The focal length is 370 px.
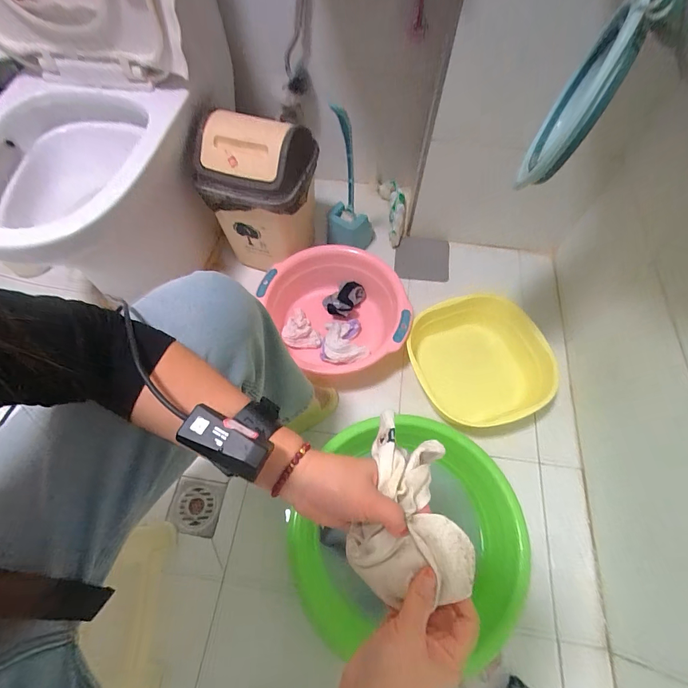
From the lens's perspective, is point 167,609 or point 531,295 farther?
point 531,295

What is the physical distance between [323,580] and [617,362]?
0.75 meters

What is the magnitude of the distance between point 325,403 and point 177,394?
526 mm

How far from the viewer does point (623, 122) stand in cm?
76.1

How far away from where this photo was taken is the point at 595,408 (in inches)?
32.28

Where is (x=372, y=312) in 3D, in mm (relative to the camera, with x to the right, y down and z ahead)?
(76, -83, 968)

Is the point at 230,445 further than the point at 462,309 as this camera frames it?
No

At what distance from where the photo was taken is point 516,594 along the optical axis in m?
0.57

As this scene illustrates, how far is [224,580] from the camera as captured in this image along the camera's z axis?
25.78 inches

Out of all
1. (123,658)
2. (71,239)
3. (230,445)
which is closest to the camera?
(230,445)

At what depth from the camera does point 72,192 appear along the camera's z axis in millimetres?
854

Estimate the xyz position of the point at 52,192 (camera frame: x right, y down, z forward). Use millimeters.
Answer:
(-674, -352, 854)

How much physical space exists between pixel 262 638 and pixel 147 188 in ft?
2.97

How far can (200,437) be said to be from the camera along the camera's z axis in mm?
275

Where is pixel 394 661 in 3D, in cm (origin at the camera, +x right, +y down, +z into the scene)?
(3.6, 22.3, 25.8)

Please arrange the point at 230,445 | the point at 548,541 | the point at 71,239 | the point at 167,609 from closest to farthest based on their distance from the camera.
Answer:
the point at 230,445
the point at 167,609
the point at 548,541
the point at 71,239

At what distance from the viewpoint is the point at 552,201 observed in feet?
3.12

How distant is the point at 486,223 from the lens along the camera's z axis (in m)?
1.02

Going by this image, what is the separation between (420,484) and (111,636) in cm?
56.9

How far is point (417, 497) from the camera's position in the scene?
330mm

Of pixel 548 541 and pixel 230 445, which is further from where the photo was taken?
pixel 548 541

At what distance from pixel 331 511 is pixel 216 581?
49.3 centimetres

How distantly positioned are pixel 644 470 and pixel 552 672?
0.39 meters
